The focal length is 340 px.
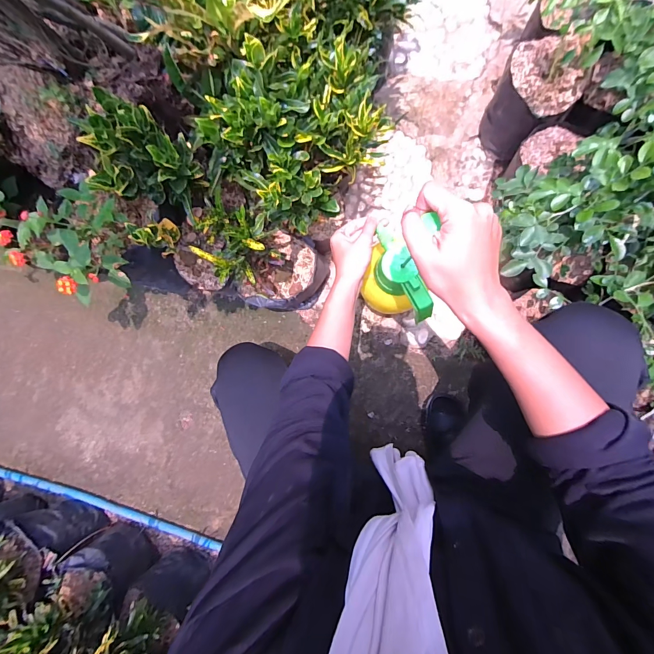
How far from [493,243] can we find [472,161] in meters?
0.580

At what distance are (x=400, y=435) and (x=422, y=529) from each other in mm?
466

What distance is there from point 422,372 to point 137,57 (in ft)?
2.511

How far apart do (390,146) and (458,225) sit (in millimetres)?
591

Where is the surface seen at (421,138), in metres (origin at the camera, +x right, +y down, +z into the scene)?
(0.213, -0.425, 0.762)

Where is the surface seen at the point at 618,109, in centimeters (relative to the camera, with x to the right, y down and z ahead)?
(36.1, -26.9, 41.8)

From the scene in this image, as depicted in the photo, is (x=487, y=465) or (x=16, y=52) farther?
(x=16, y=52)

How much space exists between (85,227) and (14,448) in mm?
642

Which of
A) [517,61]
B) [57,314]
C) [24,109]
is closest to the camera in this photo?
[24,109]

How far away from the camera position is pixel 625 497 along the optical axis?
10.39 inches

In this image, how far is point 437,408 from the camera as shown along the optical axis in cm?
70.3

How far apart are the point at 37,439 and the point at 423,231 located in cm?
98.9

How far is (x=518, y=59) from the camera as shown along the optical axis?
616 mm

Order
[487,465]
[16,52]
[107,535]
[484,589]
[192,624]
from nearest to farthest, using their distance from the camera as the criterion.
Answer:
[192,624]
[484,589]
[487,465]
[16,52]
[107,535]

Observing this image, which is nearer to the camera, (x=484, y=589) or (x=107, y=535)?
(x=484, y=589)

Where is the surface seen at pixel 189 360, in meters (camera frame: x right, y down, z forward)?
(-0.318, 0.078, 0.783)

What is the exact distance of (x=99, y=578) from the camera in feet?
2.095

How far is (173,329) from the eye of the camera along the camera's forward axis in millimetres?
792

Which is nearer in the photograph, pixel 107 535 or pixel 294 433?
pixel 294 433

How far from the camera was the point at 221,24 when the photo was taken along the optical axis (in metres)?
0.408

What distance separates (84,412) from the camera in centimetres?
79.2

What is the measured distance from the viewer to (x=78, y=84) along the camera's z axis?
52.5 centimetres

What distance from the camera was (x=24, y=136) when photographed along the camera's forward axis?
555 mm
